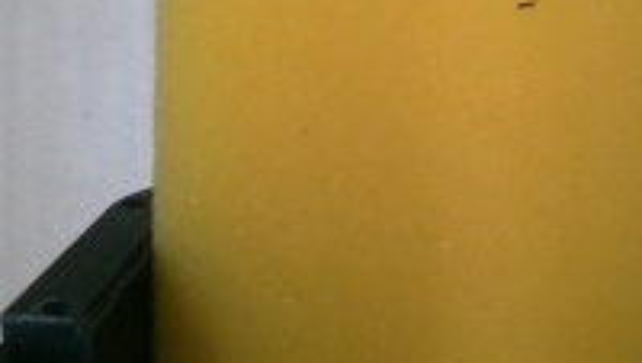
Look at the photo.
- the sponge seen at (454, 187) distance to camera: 0.072 metres.
- distance from camera to the point at (293, 81): 0.074 metres.
- nearer item, the point at (364, 293) vs the point at (101, 184): The point at (364, 293).
- distance camera to the point at (396, 14): 0.073 metres.
- the point at (422, 306) camera distance: 0.072 metres.
